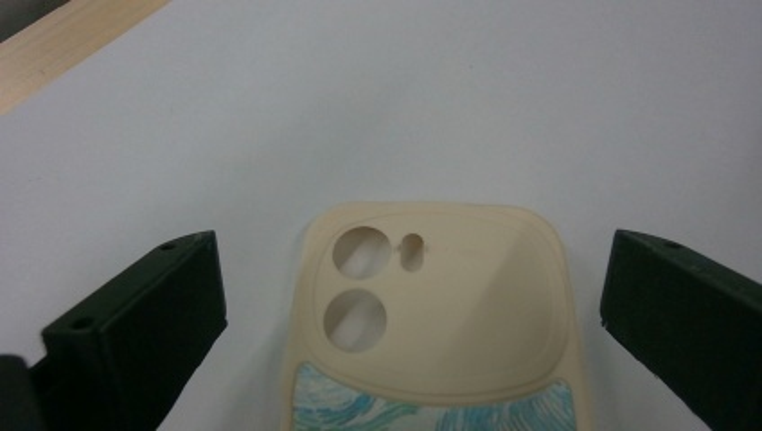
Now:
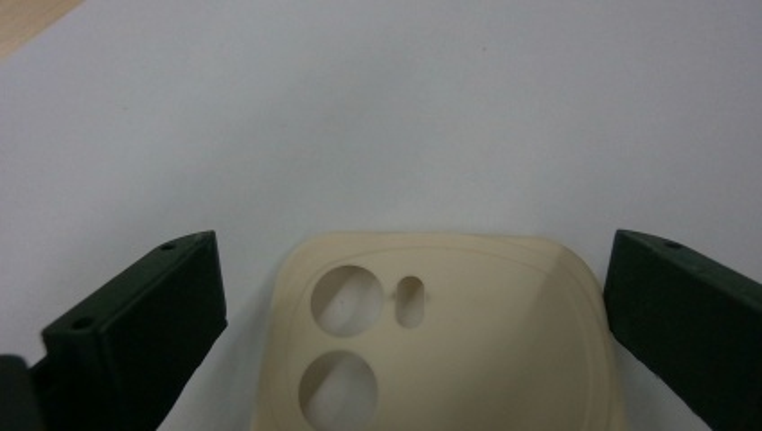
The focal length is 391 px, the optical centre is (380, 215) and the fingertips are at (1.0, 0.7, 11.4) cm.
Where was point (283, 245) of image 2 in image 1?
[307, 214]
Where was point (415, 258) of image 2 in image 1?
[417, 220]
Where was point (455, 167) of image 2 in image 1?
[450, 156]
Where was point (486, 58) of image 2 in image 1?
[474, 74]
